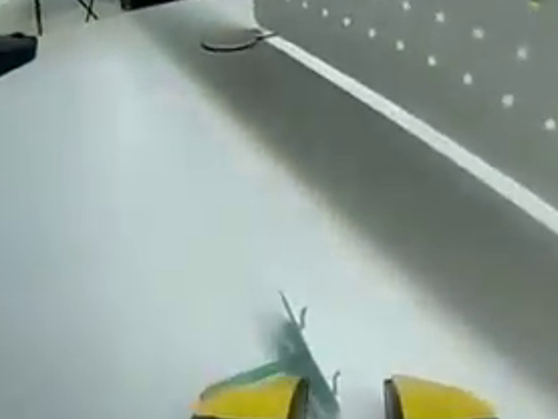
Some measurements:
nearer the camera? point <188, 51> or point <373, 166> Point <373, 166>
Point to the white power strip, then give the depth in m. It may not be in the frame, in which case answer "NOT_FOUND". NOT_FOUND
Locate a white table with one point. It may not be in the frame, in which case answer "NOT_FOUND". <53, 291>
